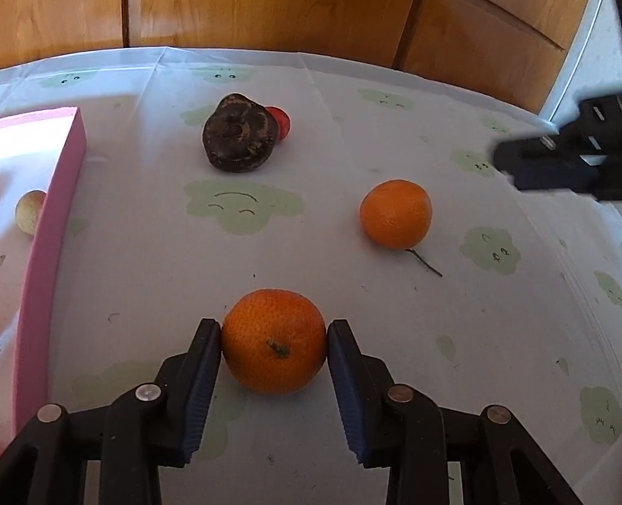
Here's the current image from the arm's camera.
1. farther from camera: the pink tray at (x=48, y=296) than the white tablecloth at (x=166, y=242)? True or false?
false
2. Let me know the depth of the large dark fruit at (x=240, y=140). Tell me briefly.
Roughly 19.2 cm from the viewpoint.
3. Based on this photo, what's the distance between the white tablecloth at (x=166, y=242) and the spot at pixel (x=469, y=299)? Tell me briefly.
About 17.5 cm apart.
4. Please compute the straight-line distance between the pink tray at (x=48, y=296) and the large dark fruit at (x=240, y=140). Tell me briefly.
Somewhere around 13.8 cm.
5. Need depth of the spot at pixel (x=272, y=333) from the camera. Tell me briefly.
The camera is 10.8 cm from the spot at pixel (x=272, y=333).
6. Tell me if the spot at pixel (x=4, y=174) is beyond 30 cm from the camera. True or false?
false
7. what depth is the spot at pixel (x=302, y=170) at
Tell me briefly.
Maybe 22.6 cm.
